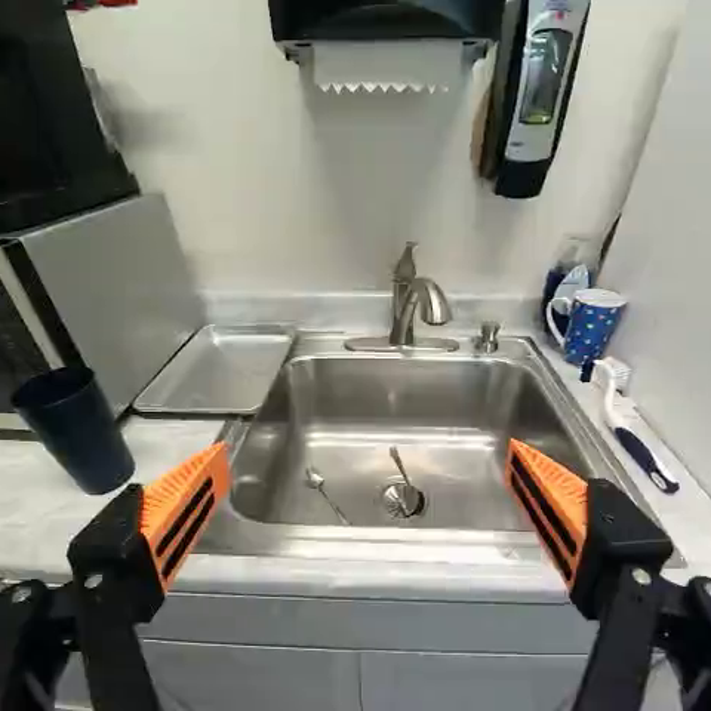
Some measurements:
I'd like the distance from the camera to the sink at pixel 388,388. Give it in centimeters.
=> 75.9 centimeters
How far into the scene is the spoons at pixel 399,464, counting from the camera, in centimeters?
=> 75.4 centimeters
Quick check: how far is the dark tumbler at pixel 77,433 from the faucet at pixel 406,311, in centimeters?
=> 53.9 centimeters
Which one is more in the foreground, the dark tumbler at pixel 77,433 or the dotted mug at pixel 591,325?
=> the dark tumbler
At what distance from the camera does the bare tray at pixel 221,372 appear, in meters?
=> 0.702 meters
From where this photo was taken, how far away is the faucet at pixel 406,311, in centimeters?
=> 68.8 centimeters
